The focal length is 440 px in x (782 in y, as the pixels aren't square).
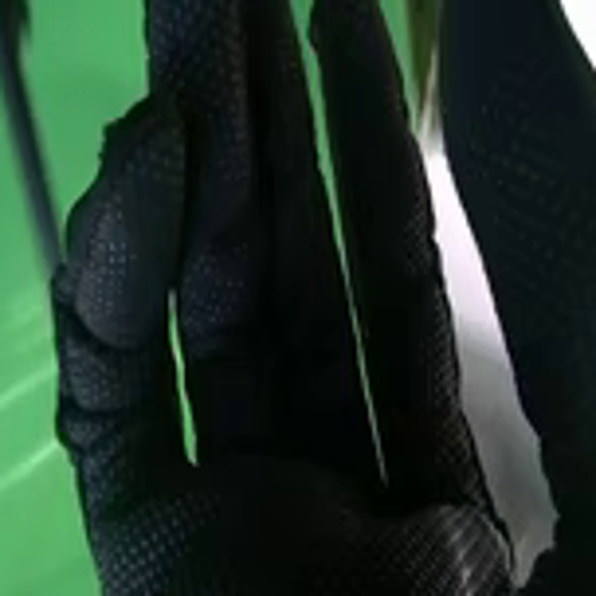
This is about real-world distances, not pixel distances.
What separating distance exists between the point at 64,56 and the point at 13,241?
0.905ft

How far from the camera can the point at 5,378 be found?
1103mm

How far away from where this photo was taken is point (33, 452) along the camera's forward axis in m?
1.14

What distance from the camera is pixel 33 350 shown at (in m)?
1.11

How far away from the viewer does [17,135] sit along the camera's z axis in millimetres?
348

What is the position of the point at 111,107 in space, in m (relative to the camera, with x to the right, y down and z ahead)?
(-0.457, -0.264, 1.085)

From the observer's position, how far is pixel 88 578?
121.7 centimetres

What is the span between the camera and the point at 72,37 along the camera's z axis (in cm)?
104.1

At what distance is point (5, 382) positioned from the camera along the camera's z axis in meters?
1.10

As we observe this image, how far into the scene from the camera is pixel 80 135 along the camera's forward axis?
1069 mm

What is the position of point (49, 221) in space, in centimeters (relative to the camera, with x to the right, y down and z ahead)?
(-20.0, -3.5, 36.1)

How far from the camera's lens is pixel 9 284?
1079mm

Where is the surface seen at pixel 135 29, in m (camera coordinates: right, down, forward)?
(-0.402, -0.375, 1.083)
